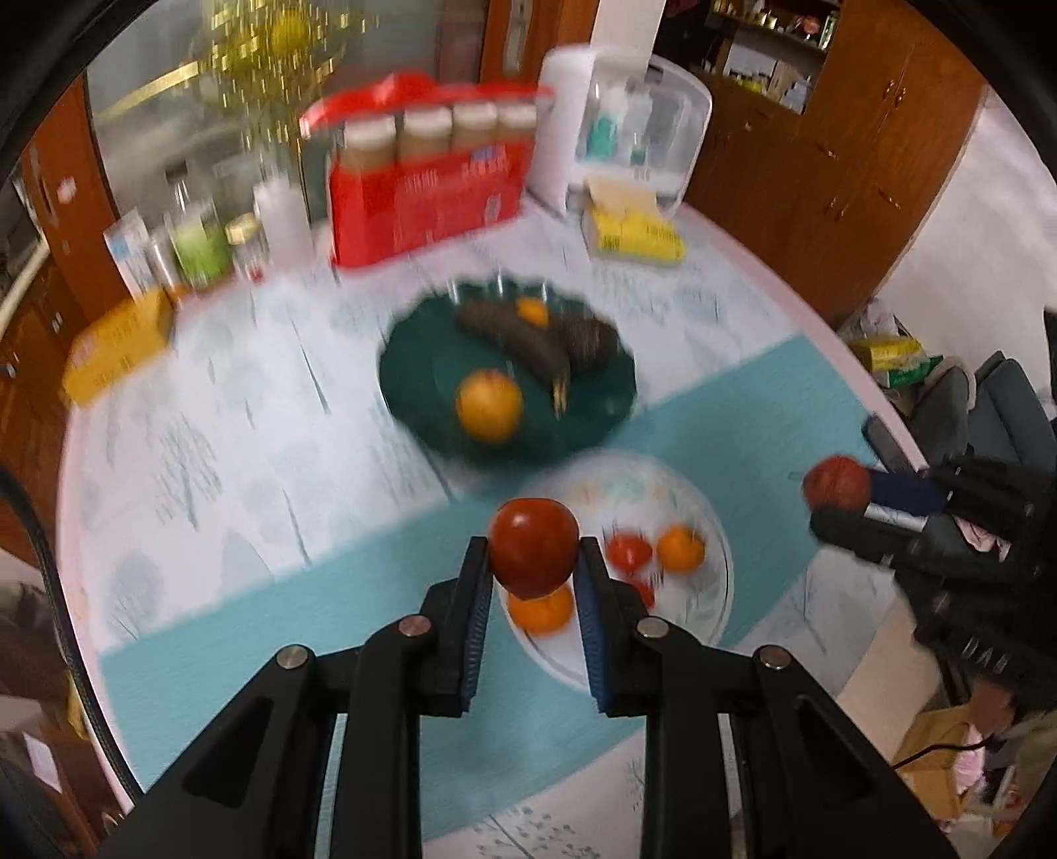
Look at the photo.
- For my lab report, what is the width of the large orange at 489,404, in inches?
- 2.1 inches
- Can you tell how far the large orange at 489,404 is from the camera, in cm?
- 30.4 centimeters
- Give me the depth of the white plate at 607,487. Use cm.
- 33.9 centimeters
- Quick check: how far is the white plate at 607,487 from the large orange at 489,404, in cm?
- 12.2 centimeters
